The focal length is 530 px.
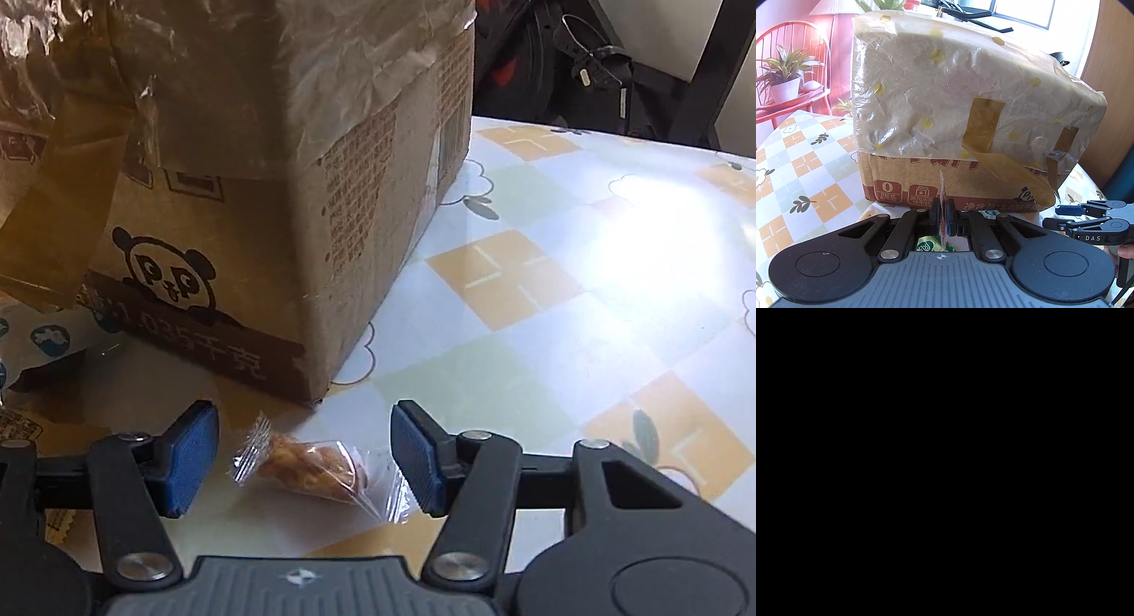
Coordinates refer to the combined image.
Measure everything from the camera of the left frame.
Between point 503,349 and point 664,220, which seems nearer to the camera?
point 503,349

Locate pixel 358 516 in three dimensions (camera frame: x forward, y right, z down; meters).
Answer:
(0.161, -0.005, 0.066)

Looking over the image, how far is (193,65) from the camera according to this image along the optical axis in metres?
0.11

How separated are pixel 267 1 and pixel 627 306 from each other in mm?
197

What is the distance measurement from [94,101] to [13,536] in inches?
4.65

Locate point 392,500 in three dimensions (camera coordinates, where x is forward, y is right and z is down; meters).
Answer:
(0.166, 0.006, 0.062)

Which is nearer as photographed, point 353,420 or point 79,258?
point 79,258

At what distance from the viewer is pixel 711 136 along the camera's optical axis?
728 millimetres

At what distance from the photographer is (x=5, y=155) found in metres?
0.17

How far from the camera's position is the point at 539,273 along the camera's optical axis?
9.56 inches

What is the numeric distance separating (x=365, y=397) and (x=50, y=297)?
11.5cm

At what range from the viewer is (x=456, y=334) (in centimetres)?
21.7

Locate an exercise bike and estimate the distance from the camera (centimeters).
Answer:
(729, 38), 58.6 centimeters

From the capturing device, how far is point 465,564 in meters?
0.06

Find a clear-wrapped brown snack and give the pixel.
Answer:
[314,464]

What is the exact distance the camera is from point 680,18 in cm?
87.5

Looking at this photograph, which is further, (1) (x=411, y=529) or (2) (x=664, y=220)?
(2) (x=664, y=220)

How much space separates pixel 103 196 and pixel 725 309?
261mm

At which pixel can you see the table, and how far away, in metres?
(593,309), 0.225 metres

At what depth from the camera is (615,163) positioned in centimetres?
32.3
